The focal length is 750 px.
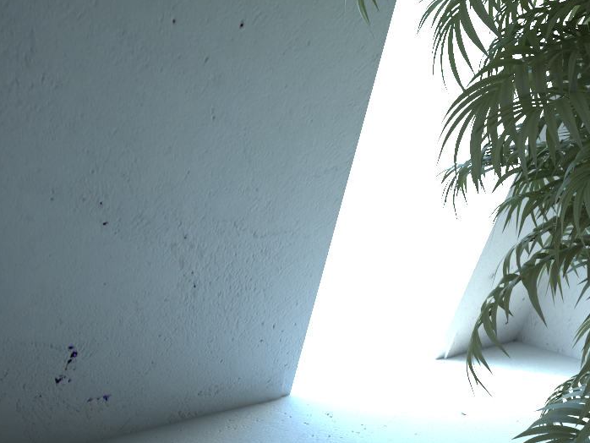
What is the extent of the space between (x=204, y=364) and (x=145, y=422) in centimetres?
31

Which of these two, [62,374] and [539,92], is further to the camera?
[62,374]

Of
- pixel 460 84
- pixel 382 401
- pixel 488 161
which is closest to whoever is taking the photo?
pixel 460 84

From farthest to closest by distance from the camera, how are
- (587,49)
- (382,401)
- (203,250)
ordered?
(382,401), (203,250), (587,49)

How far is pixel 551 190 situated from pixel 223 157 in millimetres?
1071

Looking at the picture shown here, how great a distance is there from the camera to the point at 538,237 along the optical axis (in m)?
1.08

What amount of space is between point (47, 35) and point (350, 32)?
2.38ft

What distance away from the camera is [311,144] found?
2.08m

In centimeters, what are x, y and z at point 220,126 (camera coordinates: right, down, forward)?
(-19, -24, 192)

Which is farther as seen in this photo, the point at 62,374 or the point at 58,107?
the point at 62,374

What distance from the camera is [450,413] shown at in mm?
2517

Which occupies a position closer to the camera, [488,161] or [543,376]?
[488,161]

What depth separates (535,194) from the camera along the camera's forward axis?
1.17 meters

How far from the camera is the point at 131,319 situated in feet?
7.42

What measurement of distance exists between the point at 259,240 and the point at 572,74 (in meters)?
1.48

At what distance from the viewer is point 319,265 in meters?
2.44

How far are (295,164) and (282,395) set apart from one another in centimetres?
111

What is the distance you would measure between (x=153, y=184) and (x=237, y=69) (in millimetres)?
379

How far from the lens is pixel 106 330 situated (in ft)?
7.37

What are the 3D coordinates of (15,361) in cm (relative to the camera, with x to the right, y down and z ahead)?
(-80, 40, 219)

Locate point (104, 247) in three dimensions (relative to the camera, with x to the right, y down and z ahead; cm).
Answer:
(-51, 7, 204)

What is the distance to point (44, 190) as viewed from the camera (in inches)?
72.6

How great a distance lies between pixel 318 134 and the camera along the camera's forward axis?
207 centimetres
